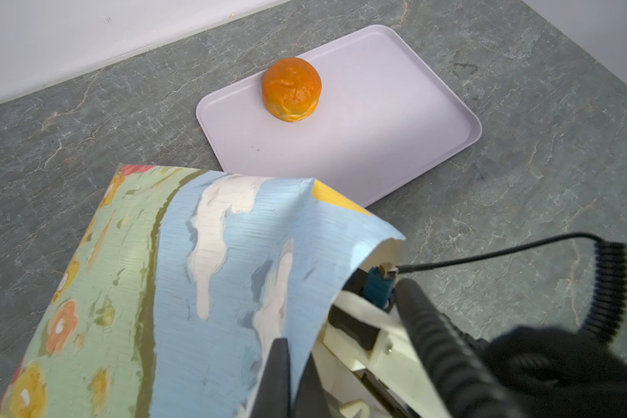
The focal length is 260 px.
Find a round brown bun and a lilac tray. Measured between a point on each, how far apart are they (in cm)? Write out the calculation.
Round brown bun: pixel (291, 80), depth ≈ 37.3 cm
Lilac tray: pixel (390, 122), depth ≈ 40.3 cm
Gap in the image plane ≈ 16.3 cm
Depth gap = 40.3 − 37.3 = 3.0 cm
Total distance = √(gap in the image plane² + depth gap²) = √(16.3² + 3.0²) = 16.6 cm
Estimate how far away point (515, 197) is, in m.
0.365
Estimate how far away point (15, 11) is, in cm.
36.8
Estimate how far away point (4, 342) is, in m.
0.296
